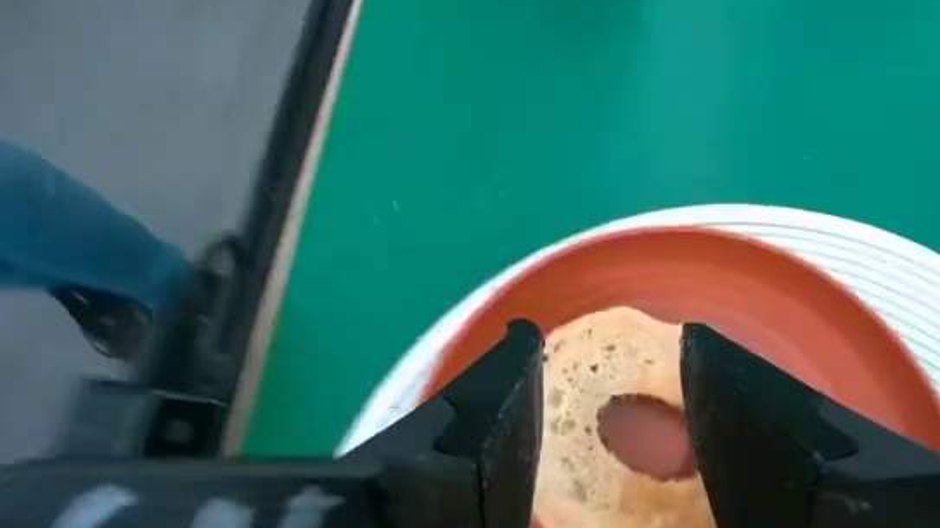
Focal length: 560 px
(1) can u tell if the bagel at (x=625, y=511) is left or right of gripper
Solution: right
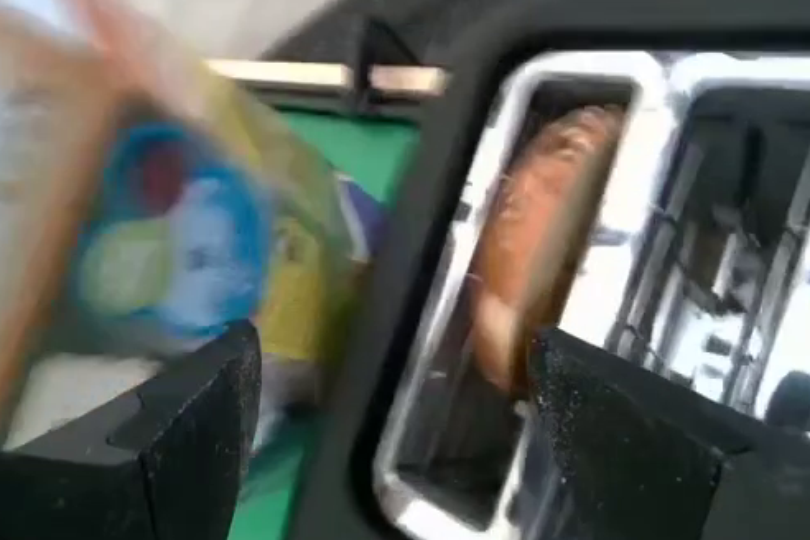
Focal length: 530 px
(2) can u tell if the brown bagel at (x=550, y=188) is left or right of gripper
Solution: right
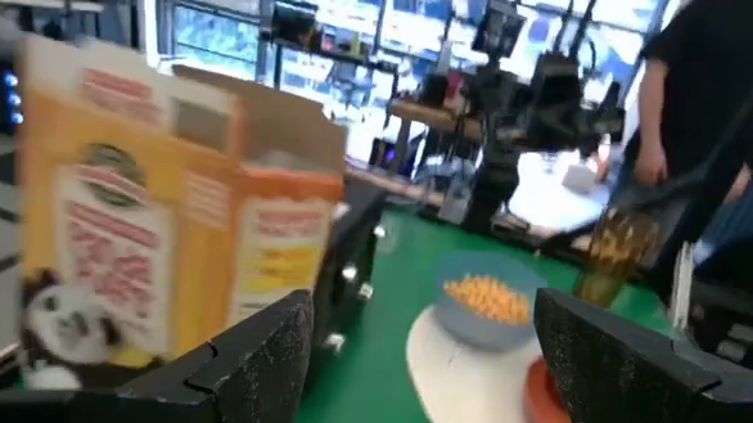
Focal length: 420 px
(3) can u tell if the blue bowl at (x=483, y=333) is left or right of gripper
Solution: right
